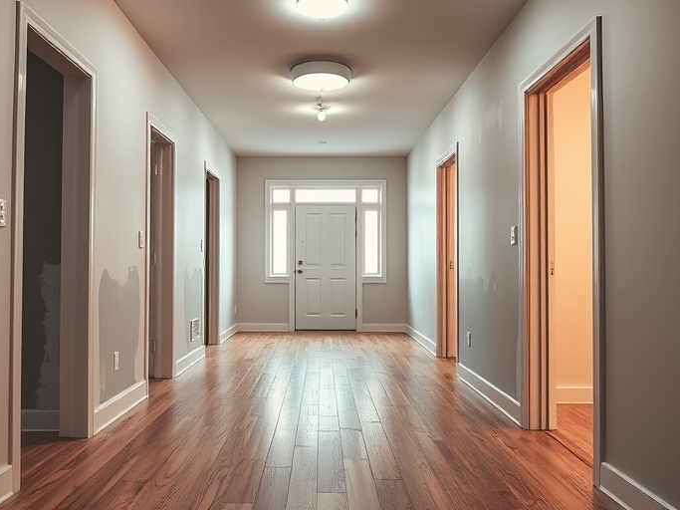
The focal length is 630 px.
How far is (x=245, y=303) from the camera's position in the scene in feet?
29.1

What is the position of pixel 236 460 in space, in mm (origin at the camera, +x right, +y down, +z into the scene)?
(-471, 933, 2865)

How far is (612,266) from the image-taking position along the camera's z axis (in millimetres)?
2523

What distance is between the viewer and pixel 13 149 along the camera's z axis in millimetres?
2475

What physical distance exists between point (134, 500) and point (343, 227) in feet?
22.4

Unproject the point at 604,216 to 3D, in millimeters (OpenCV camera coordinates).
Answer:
(1070, -155, 2593)

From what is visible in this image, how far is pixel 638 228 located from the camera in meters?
2.33

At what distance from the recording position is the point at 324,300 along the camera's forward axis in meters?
8.93

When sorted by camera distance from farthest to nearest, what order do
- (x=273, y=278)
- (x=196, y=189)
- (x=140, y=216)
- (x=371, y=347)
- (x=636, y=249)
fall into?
1. (x=273, y=278)
2. (x=371, y=347)
3. (x=196, y=189)
4. (x=140, y=216)
5. (x=636, y=249)

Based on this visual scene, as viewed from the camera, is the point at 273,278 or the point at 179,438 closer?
the point at 179,438

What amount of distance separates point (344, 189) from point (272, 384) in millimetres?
4697

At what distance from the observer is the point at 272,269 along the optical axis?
8.98 meters

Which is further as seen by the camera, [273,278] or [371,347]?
[273,278]

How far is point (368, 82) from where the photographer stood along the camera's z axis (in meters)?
5.37

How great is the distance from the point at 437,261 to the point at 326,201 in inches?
113

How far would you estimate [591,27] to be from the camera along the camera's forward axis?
8.83 feet

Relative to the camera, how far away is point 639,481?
2.31 metres

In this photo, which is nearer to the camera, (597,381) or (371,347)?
(597,381)

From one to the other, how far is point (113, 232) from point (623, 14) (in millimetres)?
2784

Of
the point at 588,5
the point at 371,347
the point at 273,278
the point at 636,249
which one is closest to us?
the point at 636,249

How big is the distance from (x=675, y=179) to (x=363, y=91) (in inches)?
152

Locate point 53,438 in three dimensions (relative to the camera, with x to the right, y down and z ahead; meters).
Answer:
(-1.48, 0.95, 3.24)

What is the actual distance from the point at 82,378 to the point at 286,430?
3.61ft
